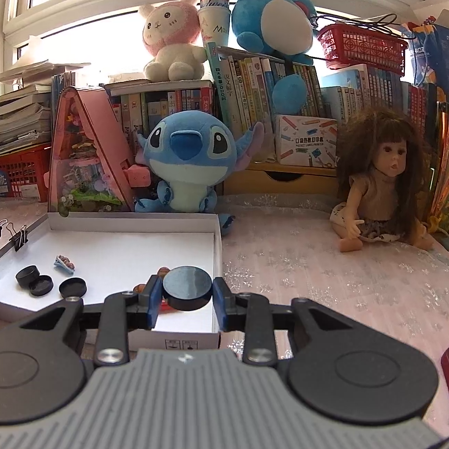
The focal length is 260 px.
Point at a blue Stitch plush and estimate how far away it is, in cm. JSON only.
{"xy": [190, 150], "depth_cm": 36.6}
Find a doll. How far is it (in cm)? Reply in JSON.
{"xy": [380, 164], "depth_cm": 32.4}
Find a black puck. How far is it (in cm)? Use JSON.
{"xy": [43, 284], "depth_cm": 28.3}
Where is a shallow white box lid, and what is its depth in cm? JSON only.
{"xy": [115, 251], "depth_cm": 36.1}
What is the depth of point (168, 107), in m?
0.496
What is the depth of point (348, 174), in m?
0.384
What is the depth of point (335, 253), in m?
0.337
